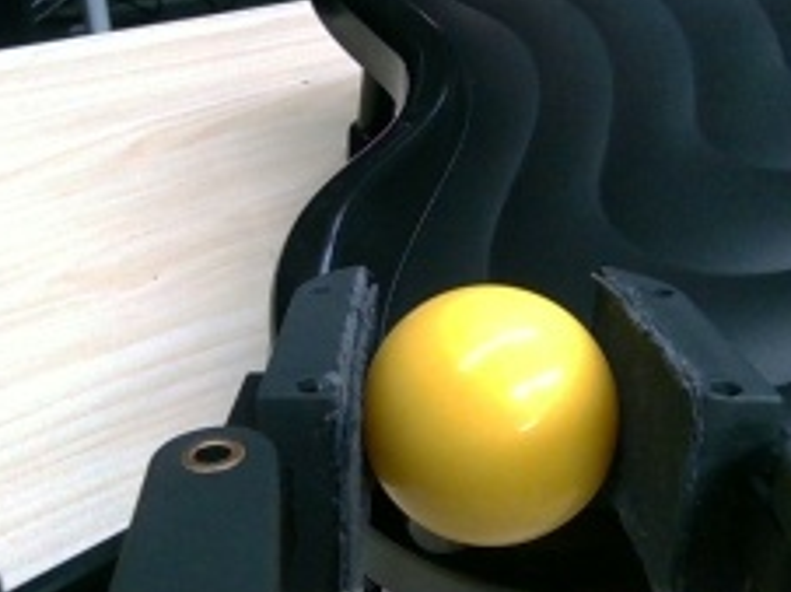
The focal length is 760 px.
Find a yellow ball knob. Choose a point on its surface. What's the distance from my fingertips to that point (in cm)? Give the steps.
Where the fingertips would meet: pixel (481, 331), depth ~ 11.4 cm
Yellow ball knob: pixel (488, 411), depth ~ 8.5 cm
Forward = object depth - fingertip depth = 8.5 - 11.4 = -2.9 cm
Right of the fingertips ~ -0.2 cm
Down from the fingertips ~ 0.7 cm
Straight-line distance = sqrt(forward**2 + right**2 + down**2) = sqrt((-2.9)**2 + (-0.2)**2 + 0.7**2) = 3.0 cm
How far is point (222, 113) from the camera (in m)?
0.368
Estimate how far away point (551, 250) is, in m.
0.161
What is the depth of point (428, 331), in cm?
9.3
